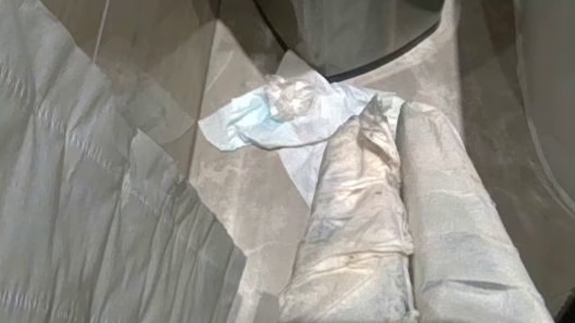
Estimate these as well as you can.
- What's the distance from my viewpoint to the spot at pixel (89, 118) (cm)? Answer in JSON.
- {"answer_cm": 25.4}
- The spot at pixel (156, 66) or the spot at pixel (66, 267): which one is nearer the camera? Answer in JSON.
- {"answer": "spot at pixel (66, 267)"}
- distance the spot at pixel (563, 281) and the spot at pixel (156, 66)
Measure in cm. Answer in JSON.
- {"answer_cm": 45.4}
